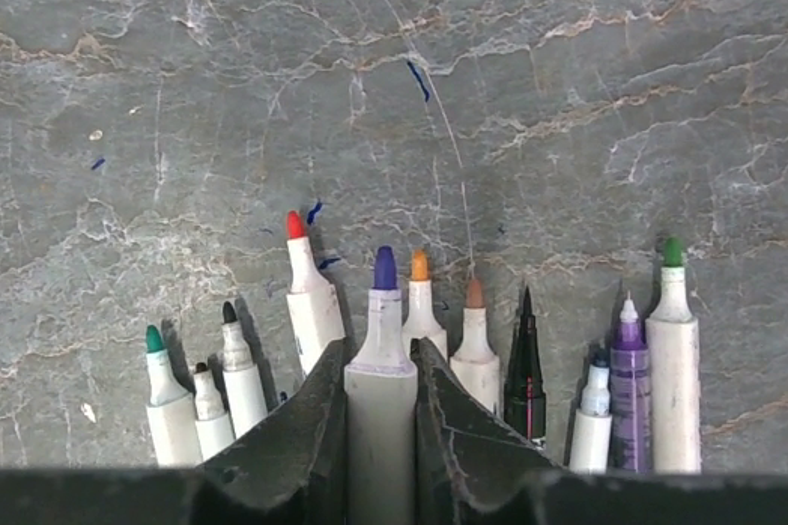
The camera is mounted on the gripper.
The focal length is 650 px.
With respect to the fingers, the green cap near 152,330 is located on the left.
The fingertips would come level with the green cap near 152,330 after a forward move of 15 mm.
